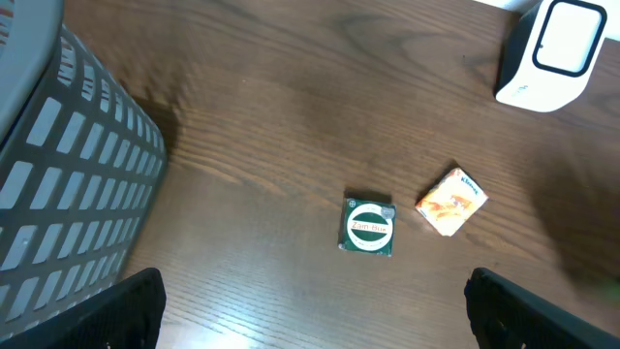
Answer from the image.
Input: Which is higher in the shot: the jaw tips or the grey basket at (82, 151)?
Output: The grey basket at (82, 151)
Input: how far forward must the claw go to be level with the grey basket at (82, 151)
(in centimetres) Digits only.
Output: 12.1
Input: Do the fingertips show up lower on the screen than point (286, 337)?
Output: No
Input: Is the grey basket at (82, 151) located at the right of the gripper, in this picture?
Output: No
